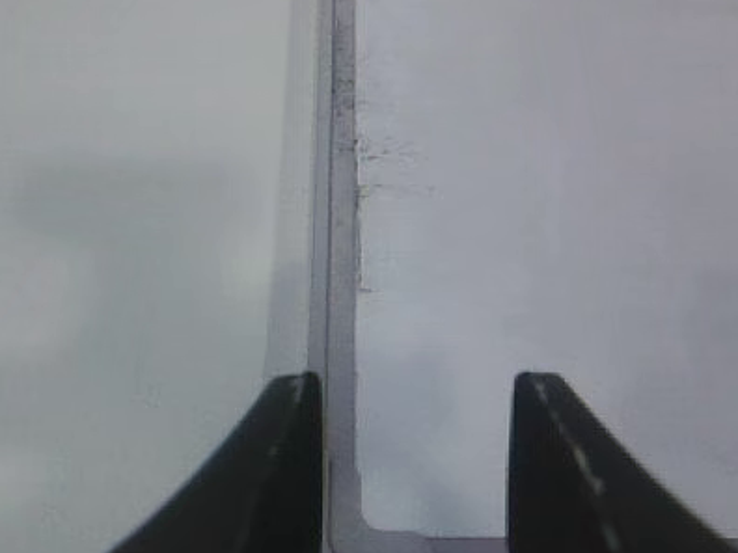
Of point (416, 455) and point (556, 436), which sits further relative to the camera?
point (416, 455)

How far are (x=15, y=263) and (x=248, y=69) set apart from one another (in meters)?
0.137

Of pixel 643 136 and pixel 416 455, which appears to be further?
pixel 643 136

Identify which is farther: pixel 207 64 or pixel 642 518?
pixel 207 64

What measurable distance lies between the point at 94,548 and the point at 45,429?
4.6 cm

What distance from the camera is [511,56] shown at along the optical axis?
17.19 inches

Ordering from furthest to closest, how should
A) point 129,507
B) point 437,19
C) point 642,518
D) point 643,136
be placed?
point 437,19 → point 643,136 → point 129,507 → point 642,518

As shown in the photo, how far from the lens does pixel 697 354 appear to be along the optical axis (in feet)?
1.157

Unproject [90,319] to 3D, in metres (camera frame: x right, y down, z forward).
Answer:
(-0.103, 0.016, 0.349)

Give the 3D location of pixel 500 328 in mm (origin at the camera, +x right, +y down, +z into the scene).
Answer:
(51, 20, 354)

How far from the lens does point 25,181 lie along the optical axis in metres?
0.382

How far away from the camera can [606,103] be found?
0.423 metres

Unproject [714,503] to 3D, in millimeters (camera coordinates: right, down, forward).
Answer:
(119, 78, 321)

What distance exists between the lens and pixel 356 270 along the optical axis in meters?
0.364

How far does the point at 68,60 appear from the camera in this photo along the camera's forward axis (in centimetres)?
42.1

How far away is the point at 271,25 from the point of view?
442mm

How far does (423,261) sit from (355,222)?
0.110ft

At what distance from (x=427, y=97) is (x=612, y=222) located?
102mm

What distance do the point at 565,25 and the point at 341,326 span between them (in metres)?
0.208

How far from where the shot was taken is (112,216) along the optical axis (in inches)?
14.75

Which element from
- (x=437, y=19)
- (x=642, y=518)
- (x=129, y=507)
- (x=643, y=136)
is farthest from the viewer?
(x=437, y=19)

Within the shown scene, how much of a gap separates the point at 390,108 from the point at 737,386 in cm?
18.7

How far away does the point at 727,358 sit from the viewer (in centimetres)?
35.2
